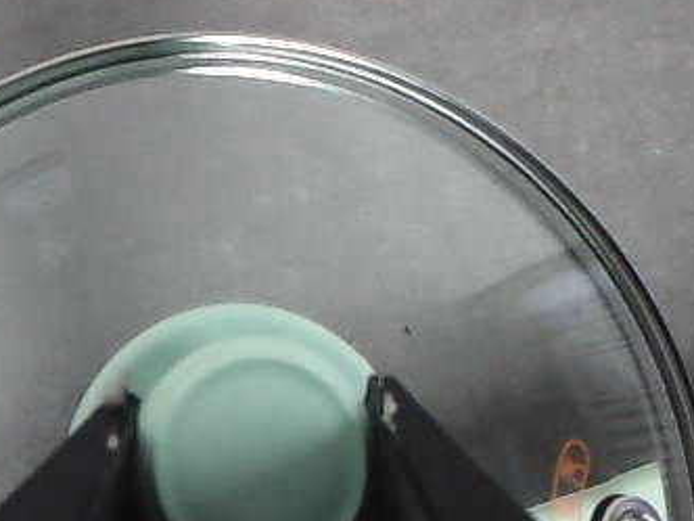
quick q: the surface at <366, 86> under 10 cm from the cam? (yes/no)
no

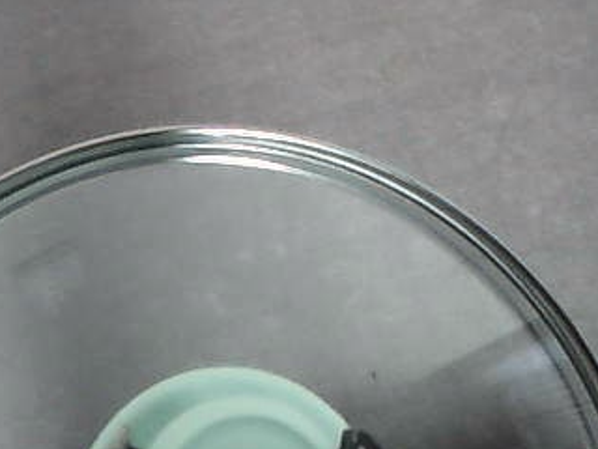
quick q: the surface at <193, 14> under 87 cm from the cam? (yes/no)
yes

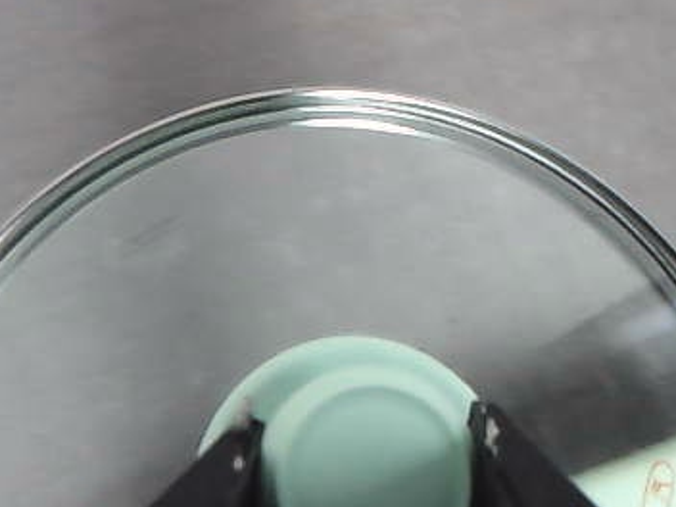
quick q: the surface at <96, 89> under 21 cm from the cam? (yes/no)
no

